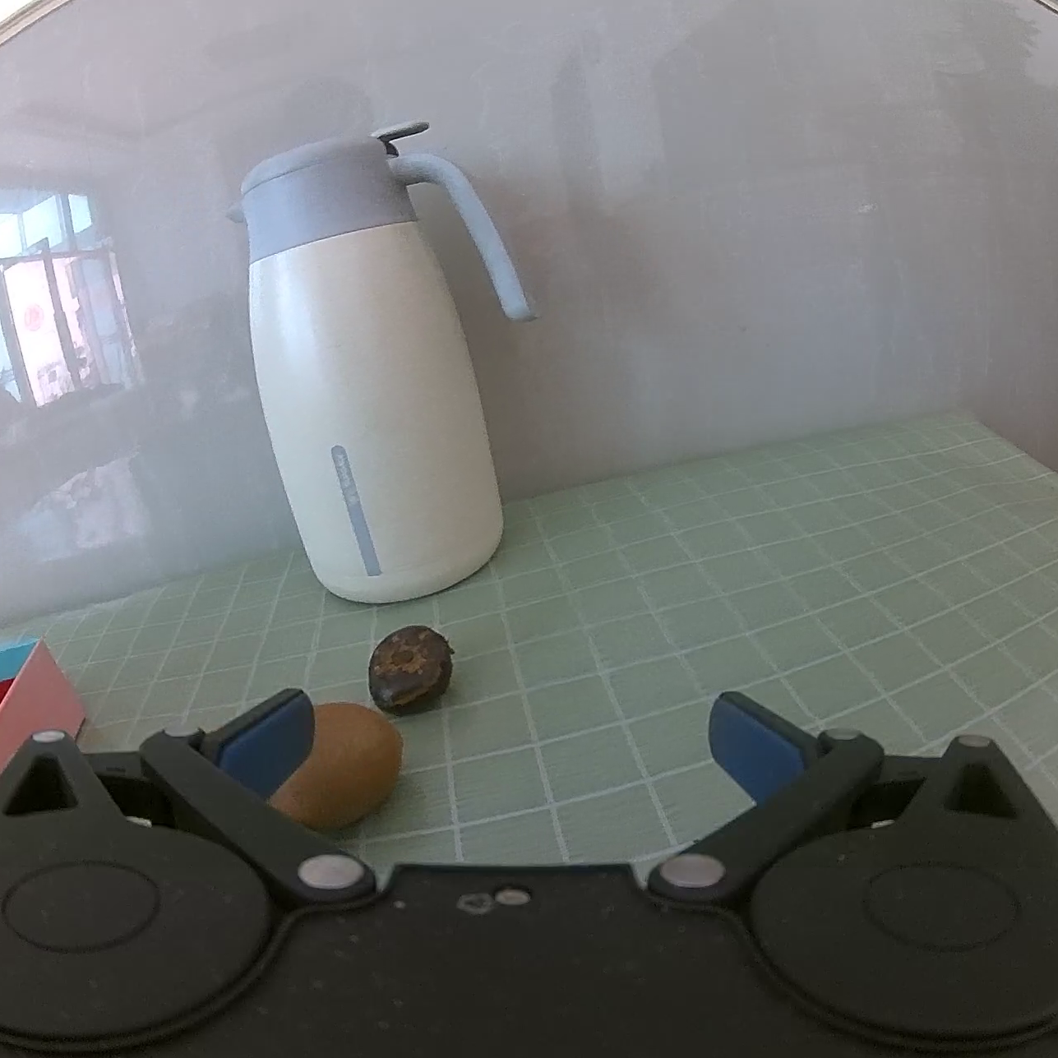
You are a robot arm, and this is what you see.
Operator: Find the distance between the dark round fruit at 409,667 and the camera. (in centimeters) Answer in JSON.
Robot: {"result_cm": 26.5}
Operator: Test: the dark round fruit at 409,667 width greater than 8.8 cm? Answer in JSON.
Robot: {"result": false}
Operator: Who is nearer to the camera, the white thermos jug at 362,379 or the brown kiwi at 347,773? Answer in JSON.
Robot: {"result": "brown kiwi"}
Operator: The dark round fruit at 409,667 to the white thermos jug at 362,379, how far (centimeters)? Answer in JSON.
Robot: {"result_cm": 14.8}
